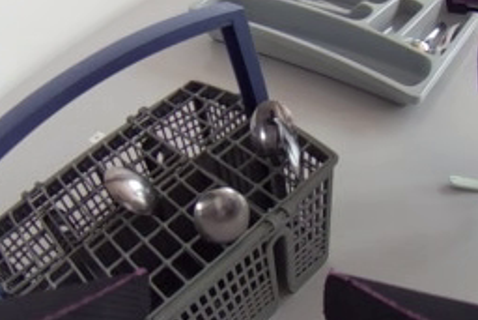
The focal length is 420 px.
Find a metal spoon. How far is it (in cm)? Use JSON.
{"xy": [129, 188], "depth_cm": 23.4}
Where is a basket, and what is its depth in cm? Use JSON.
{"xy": [66, 238], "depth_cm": 24.7}
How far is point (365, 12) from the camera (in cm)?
55.4
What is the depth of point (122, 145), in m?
0.309
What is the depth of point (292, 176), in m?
0.247
